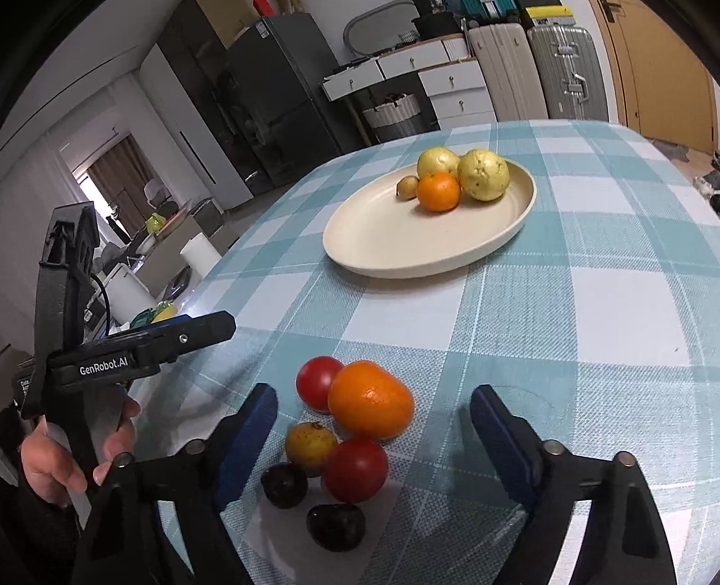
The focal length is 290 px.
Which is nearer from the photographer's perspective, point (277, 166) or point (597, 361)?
point (597, 361)

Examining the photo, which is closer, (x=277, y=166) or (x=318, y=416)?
(x=318, y=416)

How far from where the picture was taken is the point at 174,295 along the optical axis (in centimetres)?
72.0

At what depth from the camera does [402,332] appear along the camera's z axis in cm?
17.0

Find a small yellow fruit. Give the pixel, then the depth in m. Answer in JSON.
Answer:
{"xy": [311, 446], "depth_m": 0.114}

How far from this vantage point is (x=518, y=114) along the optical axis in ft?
3.520

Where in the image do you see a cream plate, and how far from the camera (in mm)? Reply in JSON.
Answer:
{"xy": [383, 240], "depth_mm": 247}

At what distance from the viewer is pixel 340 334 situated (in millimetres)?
193

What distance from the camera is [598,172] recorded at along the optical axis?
19.7 cm

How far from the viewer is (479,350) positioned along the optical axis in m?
0.138

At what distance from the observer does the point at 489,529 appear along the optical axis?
7.4cm

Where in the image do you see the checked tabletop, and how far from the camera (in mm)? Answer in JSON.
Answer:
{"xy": [592, 319], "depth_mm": 115}

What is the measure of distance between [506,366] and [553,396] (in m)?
0.030

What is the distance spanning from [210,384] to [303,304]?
0.372ft

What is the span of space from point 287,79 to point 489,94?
1.232 m

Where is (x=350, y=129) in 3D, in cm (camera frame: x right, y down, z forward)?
(-7.4, -113.4, 174.6)

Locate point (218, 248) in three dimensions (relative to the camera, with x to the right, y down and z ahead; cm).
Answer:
(-82.2, -26.6, 150.5)

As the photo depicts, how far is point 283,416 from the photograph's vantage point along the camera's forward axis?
162 millimetres

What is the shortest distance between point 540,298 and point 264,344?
0.204 metres

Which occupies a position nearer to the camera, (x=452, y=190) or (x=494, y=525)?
(x=494, y=525)
